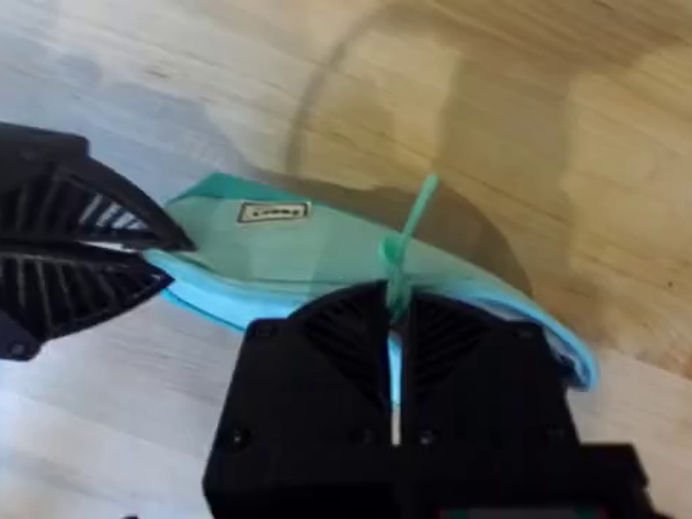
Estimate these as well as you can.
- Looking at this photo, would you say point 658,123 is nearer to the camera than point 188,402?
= Yes
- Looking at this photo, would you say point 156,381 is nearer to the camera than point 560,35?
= No
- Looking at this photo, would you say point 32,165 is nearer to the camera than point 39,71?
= Yes
